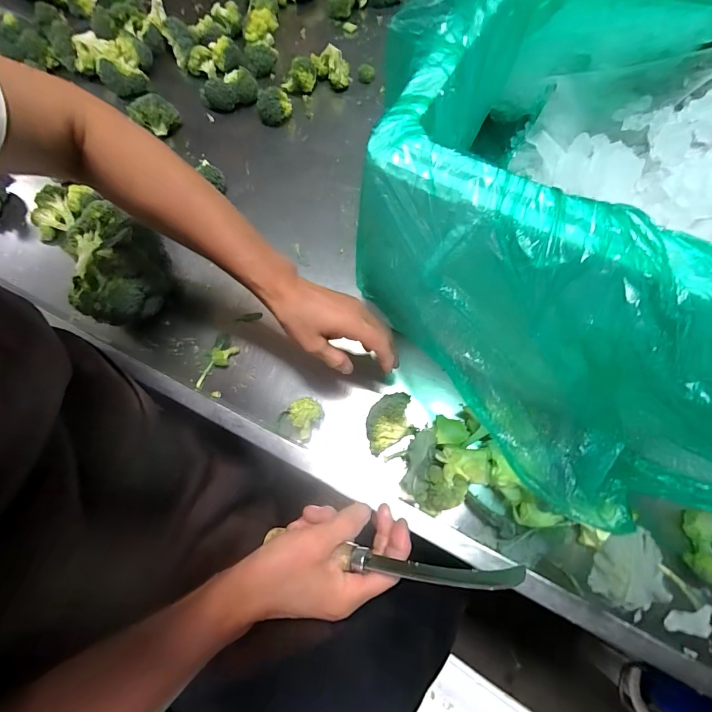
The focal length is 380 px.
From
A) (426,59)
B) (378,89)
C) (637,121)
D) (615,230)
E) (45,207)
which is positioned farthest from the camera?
(378,89)

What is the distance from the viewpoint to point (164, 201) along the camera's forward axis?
32.8 cm

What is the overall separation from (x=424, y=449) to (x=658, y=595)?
8.59 inches

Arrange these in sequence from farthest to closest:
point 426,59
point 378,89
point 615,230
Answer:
point 378,89 > point 426,59 > point 615,230

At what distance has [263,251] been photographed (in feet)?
1.186

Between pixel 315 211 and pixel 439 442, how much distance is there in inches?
15.33

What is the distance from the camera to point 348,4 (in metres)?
0.696

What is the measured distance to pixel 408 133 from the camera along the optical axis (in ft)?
0.864

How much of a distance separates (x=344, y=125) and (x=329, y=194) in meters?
0.176

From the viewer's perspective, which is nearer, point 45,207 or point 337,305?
point 337,305

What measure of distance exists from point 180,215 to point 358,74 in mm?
530

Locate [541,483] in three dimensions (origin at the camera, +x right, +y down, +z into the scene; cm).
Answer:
(15.7, 10.8, 32.3)

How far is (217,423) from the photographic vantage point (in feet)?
1.447

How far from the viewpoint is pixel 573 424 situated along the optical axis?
1.054 ft

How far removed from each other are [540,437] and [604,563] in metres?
0.112

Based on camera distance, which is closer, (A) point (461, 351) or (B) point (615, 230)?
(B) point (615, 230)

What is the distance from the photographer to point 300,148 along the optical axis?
60.5 centimetres

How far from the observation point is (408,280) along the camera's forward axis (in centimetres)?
34.2

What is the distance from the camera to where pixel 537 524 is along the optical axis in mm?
396

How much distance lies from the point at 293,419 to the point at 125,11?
79.1 cm

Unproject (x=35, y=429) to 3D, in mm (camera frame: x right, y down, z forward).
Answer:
(-178, 41, 211)

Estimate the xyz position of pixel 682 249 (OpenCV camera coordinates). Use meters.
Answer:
(0.199, -0.065, 0.232)

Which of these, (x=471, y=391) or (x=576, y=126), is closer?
(x=471, y=391)
